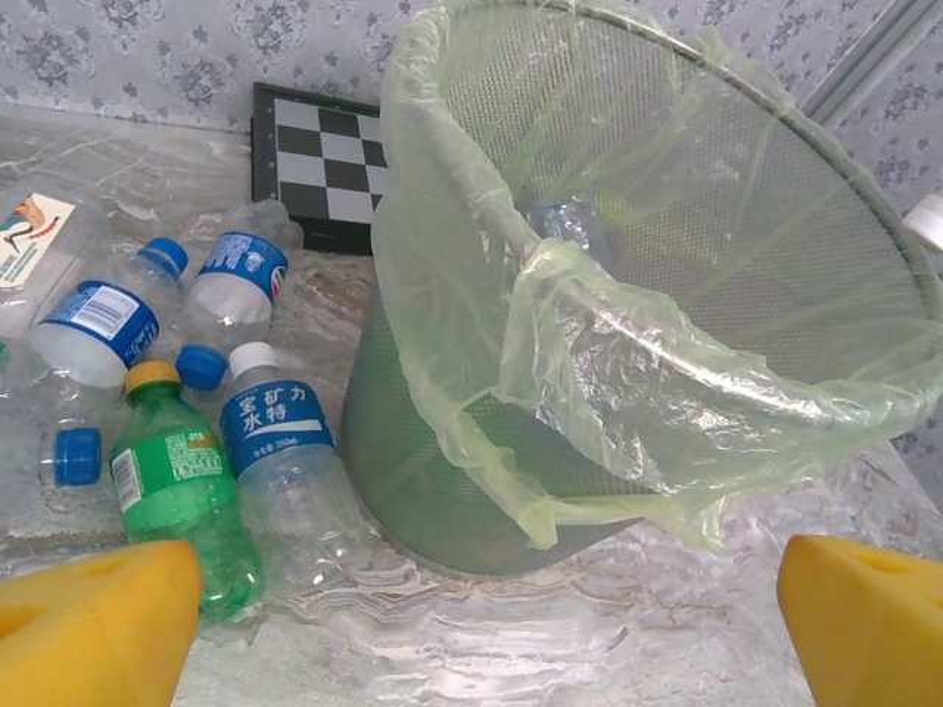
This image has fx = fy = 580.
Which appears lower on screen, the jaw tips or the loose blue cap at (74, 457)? the jaw tips
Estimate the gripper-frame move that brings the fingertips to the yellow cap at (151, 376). 20.5 centimeters to the left, 9.2 centimeters down, 24.0 centimeters forward
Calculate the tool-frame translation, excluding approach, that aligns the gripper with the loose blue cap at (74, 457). 22.6 centimeters to the left, 11.5 centimeters down
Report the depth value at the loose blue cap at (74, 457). 31.5 centimeters
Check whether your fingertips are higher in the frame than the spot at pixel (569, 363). no
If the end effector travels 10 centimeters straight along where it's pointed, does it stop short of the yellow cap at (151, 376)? yes
